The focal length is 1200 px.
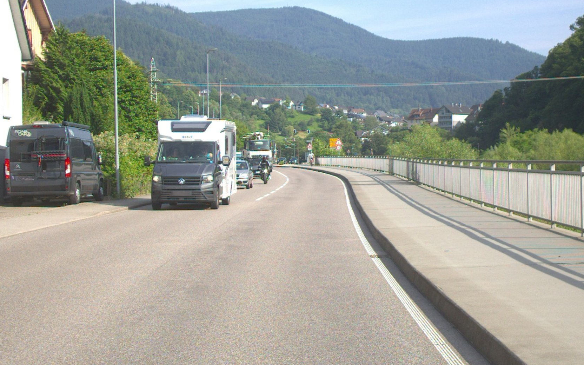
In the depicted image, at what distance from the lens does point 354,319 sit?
11.8 m

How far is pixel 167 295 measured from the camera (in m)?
13.6

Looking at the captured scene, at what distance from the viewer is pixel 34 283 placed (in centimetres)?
1472

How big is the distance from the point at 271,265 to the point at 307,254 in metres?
1.92

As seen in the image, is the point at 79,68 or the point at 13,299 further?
the point at 79,68

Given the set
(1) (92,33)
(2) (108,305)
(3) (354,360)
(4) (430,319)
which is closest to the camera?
(3) (354,360)

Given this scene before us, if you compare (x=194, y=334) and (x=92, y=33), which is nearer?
(x=194, y=334)

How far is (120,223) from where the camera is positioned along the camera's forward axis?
2785cm

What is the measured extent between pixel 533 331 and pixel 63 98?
58.2 m

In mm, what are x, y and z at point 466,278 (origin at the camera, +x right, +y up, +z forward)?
(2016, -1097, 13881)

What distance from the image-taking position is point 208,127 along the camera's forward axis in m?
38.7

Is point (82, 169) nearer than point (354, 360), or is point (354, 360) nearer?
point (354, 360)

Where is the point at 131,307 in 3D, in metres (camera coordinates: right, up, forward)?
(-1.64, -1.27, 12.28)

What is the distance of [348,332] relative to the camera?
1086cm

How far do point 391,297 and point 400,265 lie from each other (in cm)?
427

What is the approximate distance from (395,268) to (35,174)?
2103 centimetres

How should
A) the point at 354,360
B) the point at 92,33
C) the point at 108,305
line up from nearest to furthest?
the point at 354,360 < the point at 108,305 < the point at 92,33

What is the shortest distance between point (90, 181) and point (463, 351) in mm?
28894

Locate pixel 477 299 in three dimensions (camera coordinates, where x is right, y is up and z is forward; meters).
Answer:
(1.82, -1.13, 11.79)

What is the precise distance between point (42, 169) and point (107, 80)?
106 ft

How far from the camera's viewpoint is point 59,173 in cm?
3629

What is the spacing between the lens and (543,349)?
28.6ft

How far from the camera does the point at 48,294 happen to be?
1360cm
